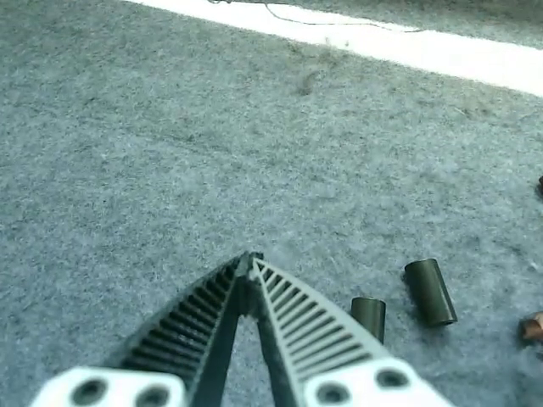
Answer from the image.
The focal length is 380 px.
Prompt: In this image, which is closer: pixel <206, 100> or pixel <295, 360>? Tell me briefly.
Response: Pixel <295, 360> sits closer.

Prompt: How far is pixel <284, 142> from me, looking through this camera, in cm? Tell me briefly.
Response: About 26.8 centimeters.

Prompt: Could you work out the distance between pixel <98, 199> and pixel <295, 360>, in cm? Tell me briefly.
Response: Estimated: 21.1 centimeters.

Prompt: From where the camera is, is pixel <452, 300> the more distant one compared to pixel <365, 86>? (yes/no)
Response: No

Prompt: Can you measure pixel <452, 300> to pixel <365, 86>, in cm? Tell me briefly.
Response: Looks like 16.5 centimeters.

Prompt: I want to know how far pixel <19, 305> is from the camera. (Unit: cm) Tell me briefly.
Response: Maybe 21.7 centimeters.

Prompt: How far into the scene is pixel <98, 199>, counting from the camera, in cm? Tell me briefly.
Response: 24.9 centimeters.

